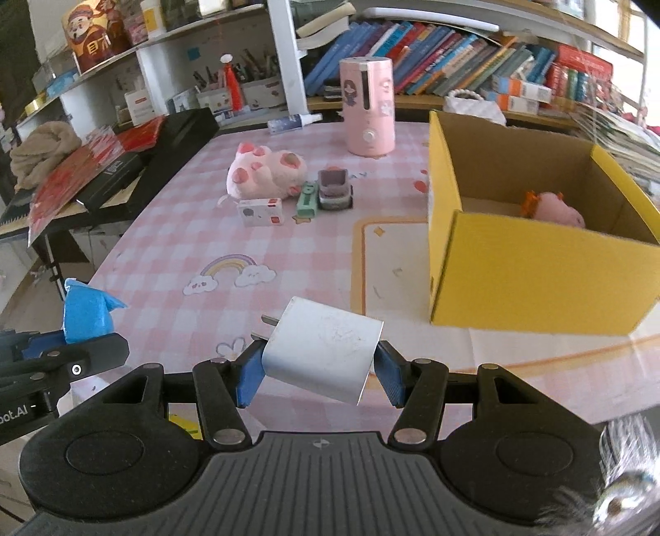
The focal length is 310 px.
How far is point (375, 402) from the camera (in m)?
0.217
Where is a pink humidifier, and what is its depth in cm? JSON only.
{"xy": [367, 88], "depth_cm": 40.1}
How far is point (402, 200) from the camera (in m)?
0.390
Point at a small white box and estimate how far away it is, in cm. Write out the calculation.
Pixel: (258, 212)
Edges: (259, 199), (261, 226)
Apparent span = √((261 − 259)² + (226 − 199)²) = 27 px
Actual span ≈ 3.5 cm
Depth = focal length × actual span / apparent span = 310 × 3.5 / 27 = 40.2 cm
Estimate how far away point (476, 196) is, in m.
0.373
